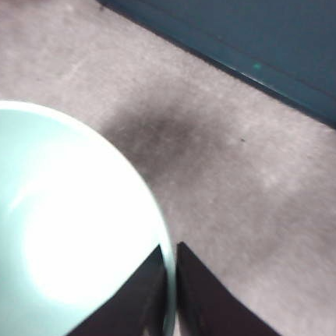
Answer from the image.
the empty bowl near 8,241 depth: 0.166 m
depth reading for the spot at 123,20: 0.213 m
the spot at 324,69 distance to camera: 0.181 m
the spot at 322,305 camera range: 0.170 m
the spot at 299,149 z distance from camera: 0.181 m
